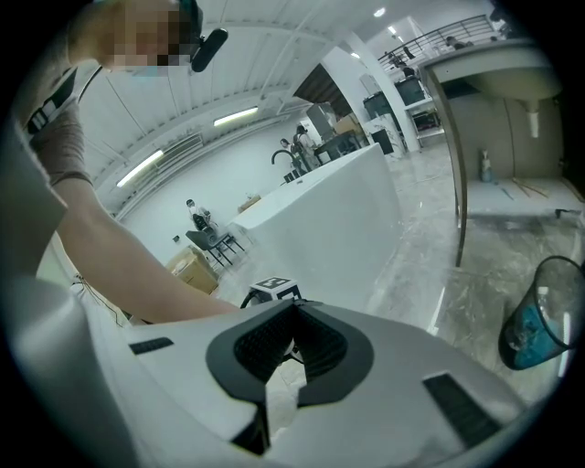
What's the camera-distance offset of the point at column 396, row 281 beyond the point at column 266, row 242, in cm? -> 16.9 cm.
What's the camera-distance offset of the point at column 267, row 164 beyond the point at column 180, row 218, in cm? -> 93.8 cm.
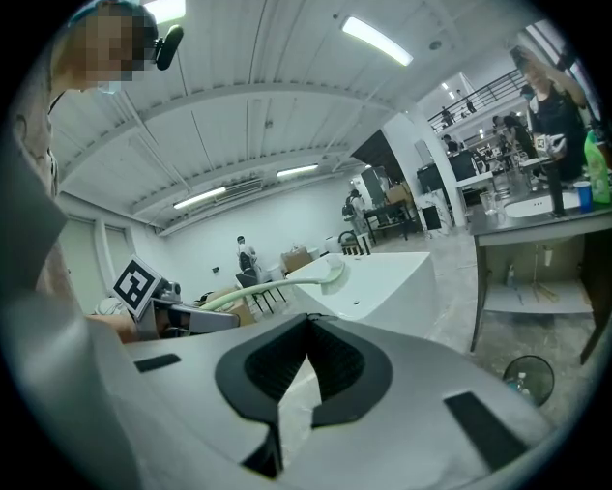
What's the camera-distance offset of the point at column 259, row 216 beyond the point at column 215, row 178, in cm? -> 177.5 cm.
